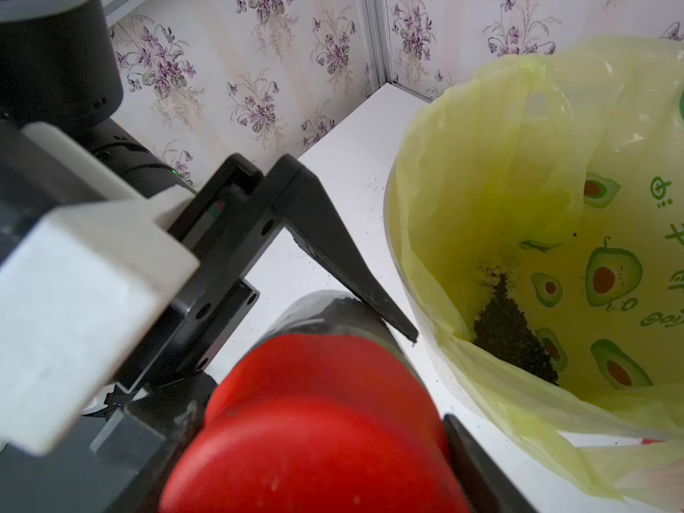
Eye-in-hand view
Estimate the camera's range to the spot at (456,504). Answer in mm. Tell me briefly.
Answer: In camera coordinates, the spot at (456,504) has a depth of 64 mm.
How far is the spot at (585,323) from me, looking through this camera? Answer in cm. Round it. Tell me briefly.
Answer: Seen from the camera, the spot at (585,323) lies at a depth of 35 cm.
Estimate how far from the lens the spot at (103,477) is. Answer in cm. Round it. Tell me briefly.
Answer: The camera is separated from the spot at (103,477) by 50 cm.
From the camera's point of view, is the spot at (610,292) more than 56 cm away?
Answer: no
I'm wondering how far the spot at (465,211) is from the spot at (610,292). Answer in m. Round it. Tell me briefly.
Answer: Straight-line distance, the spot at (610,292) to the spot at (465,211): 0.15 m.
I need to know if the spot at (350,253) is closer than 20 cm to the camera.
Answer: yes
